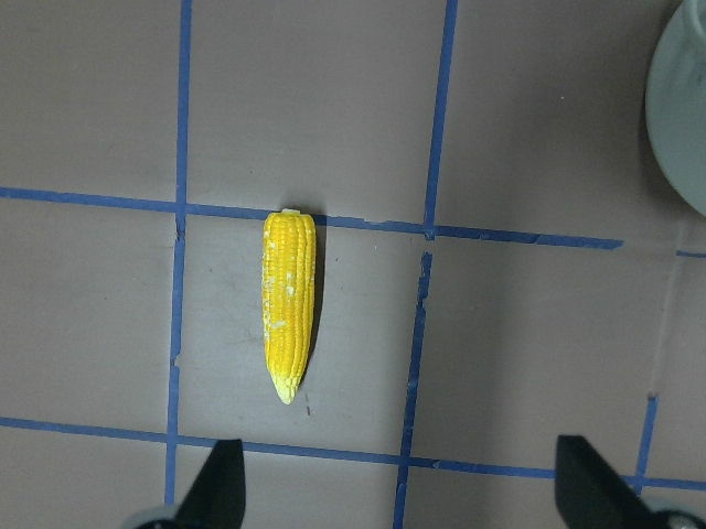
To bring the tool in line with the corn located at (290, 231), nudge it left.
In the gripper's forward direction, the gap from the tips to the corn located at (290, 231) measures 30.9 cm.
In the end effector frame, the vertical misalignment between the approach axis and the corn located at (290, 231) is 5.6 cm up.
